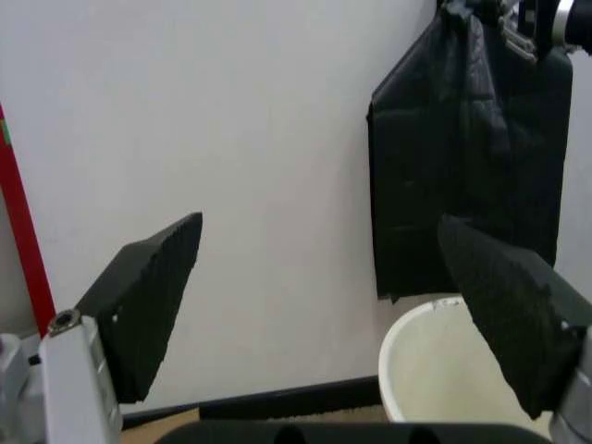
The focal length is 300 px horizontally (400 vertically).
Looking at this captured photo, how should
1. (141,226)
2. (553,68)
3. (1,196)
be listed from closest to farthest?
(553,68) → (141,226) → (1,196)

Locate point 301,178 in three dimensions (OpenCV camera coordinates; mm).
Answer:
(11, -63, 548)

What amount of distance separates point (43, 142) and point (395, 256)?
632mm

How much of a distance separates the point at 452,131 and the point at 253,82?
13.21 inches

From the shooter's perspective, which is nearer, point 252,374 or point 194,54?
point 194,54

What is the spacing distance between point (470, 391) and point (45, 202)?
2.405 feet

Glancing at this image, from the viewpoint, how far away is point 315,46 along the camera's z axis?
508mm

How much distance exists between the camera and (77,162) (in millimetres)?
522

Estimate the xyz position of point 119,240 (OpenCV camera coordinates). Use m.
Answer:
(-0.327, 0.023, 0.551)

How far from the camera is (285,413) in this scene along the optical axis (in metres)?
0.627

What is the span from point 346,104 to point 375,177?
115mm

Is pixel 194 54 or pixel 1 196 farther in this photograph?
pixel 1 196

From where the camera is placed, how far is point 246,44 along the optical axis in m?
0.502

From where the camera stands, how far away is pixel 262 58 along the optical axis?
1.663ft

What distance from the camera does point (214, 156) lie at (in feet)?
1.748

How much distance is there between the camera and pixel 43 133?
0.511m

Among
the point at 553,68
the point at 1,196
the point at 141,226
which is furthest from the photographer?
the point at 1,196

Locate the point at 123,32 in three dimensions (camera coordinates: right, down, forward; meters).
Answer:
(-0.284, -0.238, 0.488)

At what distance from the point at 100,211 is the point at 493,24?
69.0 cm

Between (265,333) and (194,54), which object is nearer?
(194,54)

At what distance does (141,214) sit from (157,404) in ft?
1.014

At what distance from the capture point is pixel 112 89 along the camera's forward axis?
50.3 cm

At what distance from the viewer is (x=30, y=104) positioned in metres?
0.501
